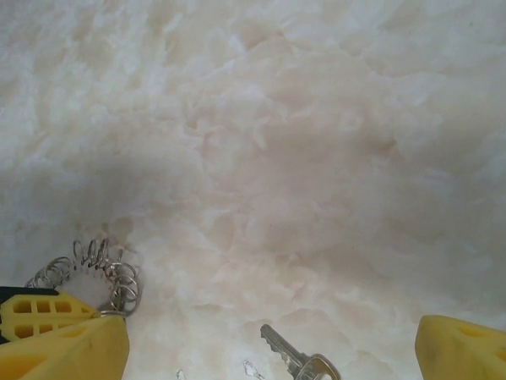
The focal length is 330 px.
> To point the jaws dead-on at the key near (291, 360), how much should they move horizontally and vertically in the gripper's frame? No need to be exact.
Right 12 mm, then down 86 mm.
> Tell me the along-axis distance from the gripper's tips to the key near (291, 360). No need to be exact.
62 mm.
